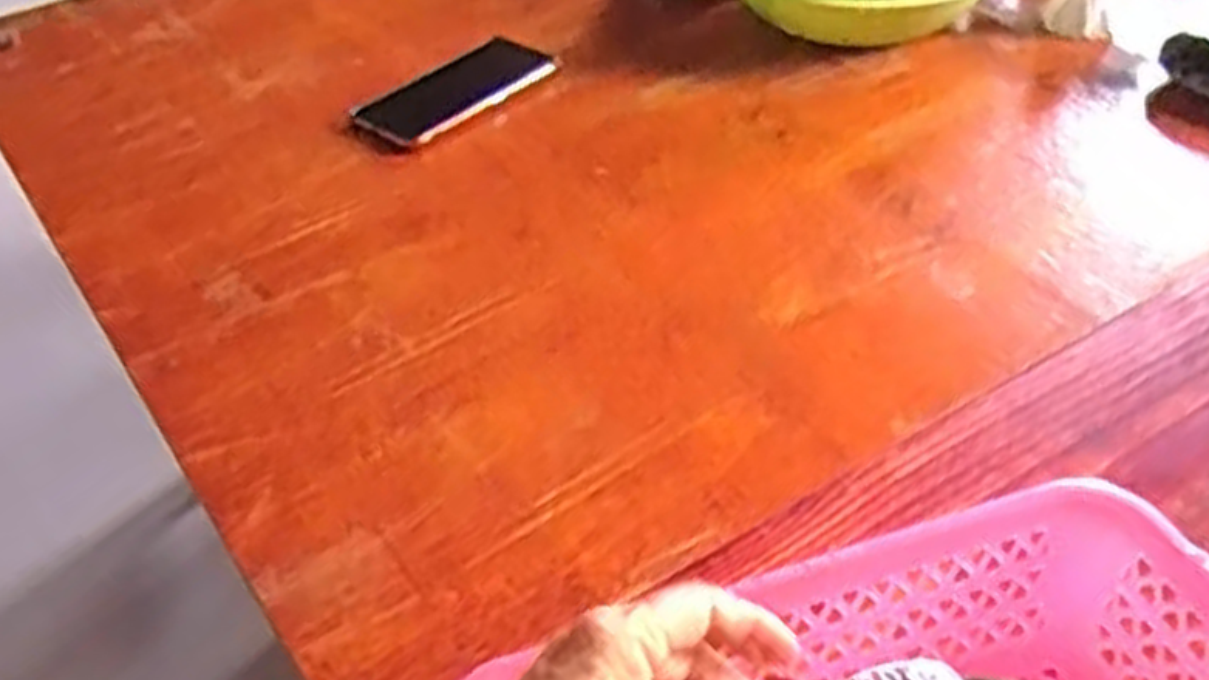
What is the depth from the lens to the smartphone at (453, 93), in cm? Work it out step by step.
Edge pixels: (370, 136), (540, 50)
Real size parallel to the image plane: about 15.2 cm
Size in the image = sqrt((540 - 370)^2 + (136 - 50)^2) = 191 px
Focal length: about 1210 px
Distance = focal length * real size / size in the image = 1210 * 15.2 / 191 = 96.3 cm
